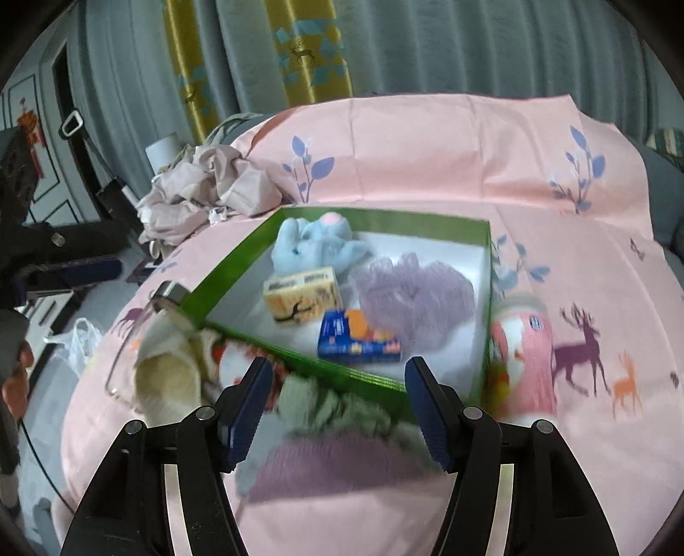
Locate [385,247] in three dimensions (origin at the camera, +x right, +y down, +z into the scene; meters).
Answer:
(0.057, -0.056, 0.322)

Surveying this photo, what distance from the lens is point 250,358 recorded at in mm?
167

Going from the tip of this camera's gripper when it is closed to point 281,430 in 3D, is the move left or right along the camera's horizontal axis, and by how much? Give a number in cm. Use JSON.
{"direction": "left", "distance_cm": 4.2}

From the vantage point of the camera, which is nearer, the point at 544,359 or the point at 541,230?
the point at 544,359

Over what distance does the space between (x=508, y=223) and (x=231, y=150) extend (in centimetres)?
54.2

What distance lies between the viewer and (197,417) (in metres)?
0.07

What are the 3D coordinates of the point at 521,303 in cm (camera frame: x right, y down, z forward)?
(14.2, 0.9, 17.1)

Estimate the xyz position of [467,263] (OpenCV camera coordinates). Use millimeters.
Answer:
(149, -34, 281)

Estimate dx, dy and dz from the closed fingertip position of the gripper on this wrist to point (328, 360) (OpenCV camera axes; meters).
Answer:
(-0.011, 0.023, 0.098)

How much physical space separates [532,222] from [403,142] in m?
0.27

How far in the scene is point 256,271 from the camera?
32.7cm

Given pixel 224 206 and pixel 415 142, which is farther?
pixel 224 206

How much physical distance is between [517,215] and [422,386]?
0.41 m

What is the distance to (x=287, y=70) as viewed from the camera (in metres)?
0.69

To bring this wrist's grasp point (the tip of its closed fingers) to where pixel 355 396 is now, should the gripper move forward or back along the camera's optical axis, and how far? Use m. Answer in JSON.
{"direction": "forward", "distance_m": 0.042}

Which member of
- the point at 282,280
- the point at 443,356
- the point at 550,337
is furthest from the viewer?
the point at 282,280

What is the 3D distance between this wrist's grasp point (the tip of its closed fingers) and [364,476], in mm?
85

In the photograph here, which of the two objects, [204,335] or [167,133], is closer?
[204,335]

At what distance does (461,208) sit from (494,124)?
0.664ft

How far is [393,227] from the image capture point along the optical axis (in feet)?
0.97

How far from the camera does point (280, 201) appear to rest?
529 mm

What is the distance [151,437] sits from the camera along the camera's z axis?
0.06 metres

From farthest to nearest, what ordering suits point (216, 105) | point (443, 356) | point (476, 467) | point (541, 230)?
point (216, 105), point (541, 230), point (443, 356), point (476, 467)

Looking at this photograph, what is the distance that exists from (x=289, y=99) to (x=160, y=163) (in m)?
0.59

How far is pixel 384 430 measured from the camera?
0.530 feet

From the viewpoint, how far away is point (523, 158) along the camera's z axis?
362 millimetres

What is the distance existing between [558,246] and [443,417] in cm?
38.0
